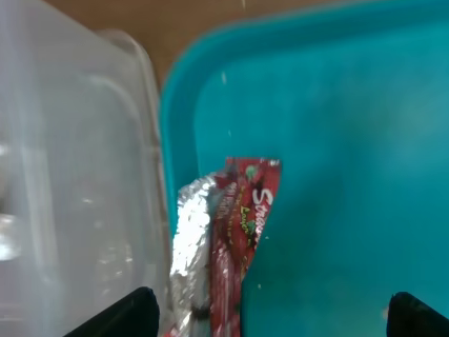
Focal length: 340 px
Query: Tell me whether the hand should shift up or down, as the wrist camera sees it, to point at the teal tray at (424, 101).
Result: up
Query: Check whether the teal tray at (424, 101) lies right of the TCP.
Result: yes
Query: Along the approach direction, how far must the gripper still advance to reach the teal tray at (424, 101)? Give it in inches.
Result: 3.8 inches
